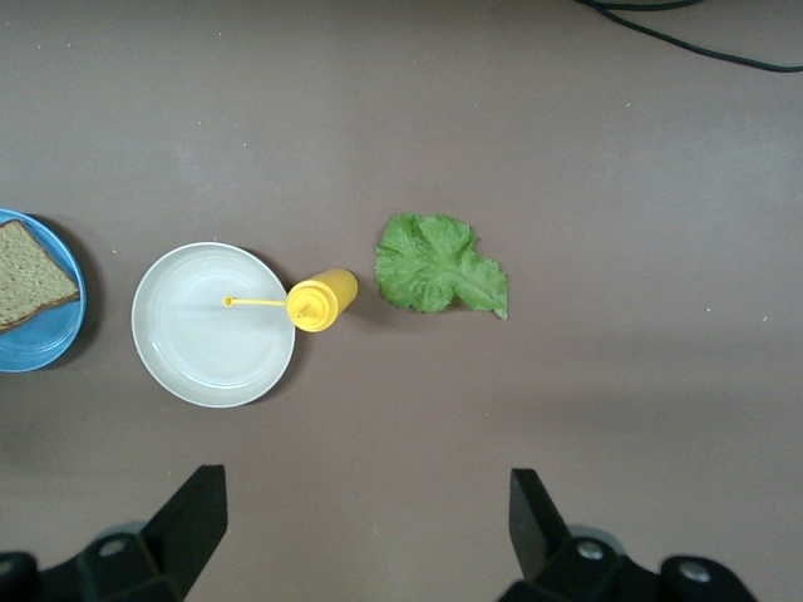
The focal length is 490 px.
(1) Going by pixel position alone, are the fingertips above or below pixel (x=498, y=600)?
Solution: above
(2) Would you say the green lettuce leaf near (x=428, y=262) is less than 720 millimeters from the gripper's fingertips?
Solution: yes
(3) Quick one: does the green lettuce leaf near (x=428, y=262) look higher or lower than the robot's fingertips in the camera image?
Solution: higher
